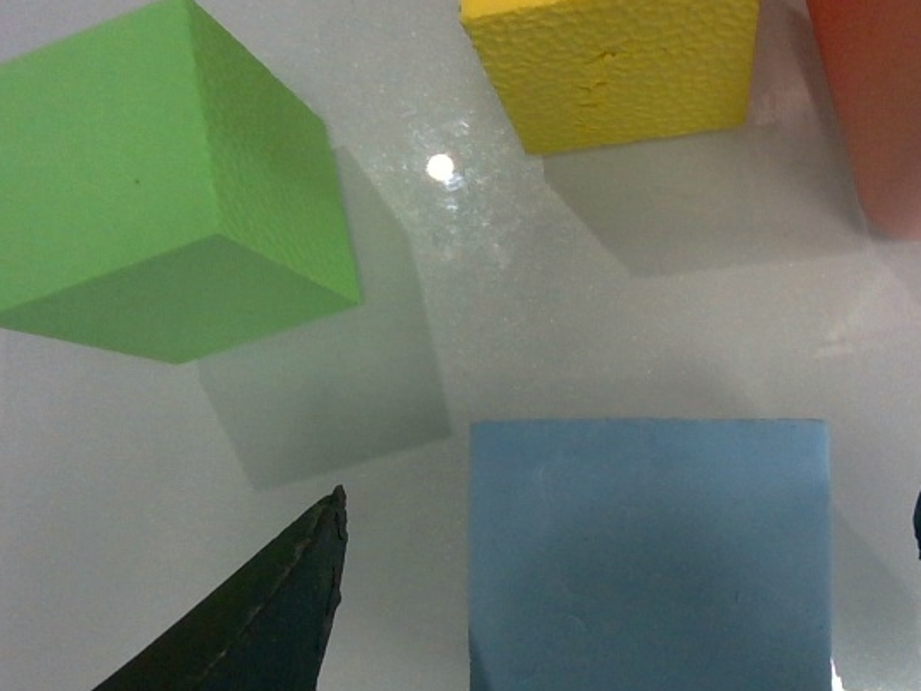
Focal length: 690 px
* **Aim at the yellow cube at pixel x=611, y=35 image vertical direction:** up
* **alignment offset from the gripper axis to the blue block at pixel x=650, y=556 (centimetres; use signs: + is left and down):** [-0.8, 1.0]
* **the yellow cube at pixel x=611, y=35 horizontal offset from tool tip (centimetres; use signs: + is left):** -0.5
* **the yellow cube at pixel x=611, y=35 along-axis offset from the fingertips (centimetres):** 8.1
